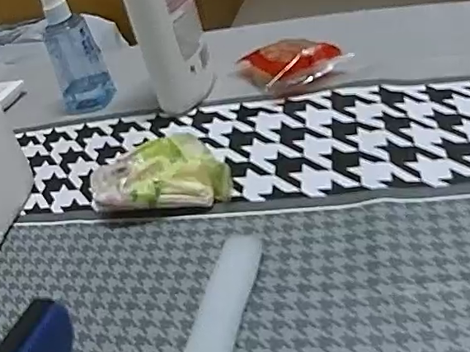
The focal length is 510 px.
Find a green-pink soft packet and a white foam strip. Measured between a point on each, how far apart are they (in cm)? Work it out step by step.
Green-pink soft packet: at (165, 176), depth ≈ 29.6 cm
White foam strip: at (214, 332), depth ≈ 21.6 cm
Offset in the image plane ≈ 7.8 cm
Depth offset = 29.6 - 21.6 = 8.0 cm
Distance = sqrt(offset in the image plane^2 + depth offset^2) = sqrt(7.8^2 + 8.0^2) = 11.2 cm
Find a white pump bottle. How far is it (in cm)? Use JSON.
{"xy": [161, 11], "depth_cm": 35.2}
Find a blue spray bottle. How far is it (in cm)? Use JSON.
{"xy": [70, 52], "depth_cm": 41.1}
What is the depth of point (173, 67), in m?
0.377
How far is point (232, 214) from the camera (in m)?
0.295
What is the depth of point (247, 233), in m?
0.280
